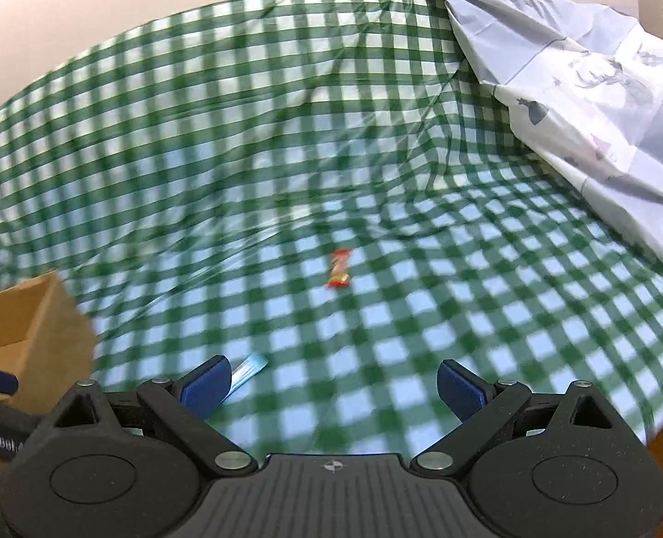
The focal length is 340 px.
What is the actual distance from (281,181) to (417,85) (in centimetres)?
34.5

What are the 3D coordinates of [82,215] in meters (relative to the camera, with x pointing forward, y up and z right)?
(0.548, 0.111, -0.496)

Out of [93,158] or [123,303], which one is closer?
[123,303]

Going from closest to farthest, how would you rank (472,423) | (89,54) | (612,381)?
(472,423)
(612,381)
(89,54)

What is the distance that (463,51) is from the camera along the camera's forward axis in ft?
1.913

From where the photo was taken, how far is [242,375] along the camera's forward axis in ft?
1.176

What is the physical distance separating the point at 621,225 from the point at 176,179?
2.678 ft

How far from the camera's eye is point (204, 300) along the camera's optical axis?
0.466 m

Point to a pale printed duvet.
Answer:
(604, 80)

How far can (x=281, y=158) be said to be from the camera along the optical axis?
599mm

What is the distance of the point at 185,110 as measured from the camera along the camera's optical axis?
537 mm

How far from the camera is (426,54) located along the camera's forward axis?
601mm

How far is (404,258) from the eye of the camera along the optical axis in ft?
1.578

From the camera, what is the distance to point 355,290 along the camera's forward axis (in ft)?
1.470

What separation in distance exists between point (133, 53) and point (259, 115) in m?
0.294

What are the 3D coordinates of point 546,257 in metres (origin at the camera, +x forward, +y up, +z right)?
(0.448, 0.020, 0.326)

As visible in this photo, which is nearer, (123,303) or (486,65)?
(123,303)

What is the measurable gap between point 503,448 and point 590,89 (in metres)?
0.855
